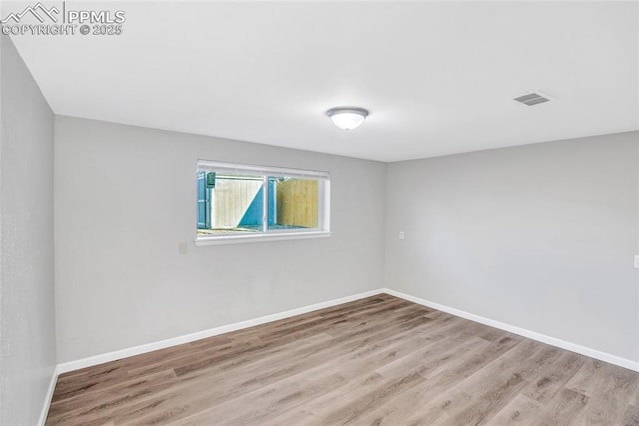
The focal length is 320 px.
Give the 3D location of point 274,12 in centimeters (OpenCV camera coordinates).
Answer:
(-18, -79, 125)

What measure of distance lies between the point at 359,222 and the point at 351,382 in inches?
105

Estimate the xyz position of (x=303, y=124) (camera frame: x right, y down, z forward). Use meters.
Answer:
(-0.15, -0.83, 2.95)

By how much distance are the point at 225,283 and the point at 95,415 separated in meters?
1.61

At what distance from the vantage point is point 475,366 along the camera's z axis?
299 cm

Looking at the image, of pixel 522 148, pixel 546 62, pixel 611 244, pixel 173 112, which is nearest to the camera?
pixel 546 62

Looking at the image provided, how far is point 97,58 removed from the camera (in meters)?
1.66

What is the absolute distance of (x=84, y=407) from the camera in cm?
231

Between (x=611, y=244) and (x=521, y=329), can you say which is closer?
(x=611, y=244)

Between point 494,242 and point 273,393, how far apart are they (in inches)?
124

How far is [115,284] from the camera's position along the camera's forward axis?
2.96m

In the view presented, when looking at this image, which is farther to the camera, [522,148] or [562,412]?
[522,148]

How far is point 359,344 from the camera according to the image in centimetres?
343

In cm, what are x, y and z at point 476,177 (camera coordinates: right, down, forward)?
(208, -47, 417)

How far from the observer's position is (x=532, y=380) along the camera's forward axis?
109 inches

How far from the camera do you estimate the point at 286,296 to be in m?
4.16

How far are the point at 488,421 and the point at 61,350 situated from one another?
3485 millimetres

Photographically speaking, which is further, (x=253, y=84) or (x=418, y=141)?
(x=418, y=141)

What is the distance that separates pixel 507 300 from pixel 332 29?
12.6 feet

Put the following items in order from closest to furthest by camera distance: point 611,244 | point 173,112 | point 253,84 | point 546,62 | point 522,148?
point 546,62 < point 253,84 < point 173,112 < point 611,244 < point 522,148

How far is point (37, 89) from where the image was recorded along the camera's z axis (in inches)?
80.0

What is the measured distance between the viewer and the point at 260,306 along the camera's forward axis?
12.9 ft

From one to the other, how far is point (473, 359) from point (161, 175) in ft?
11.9
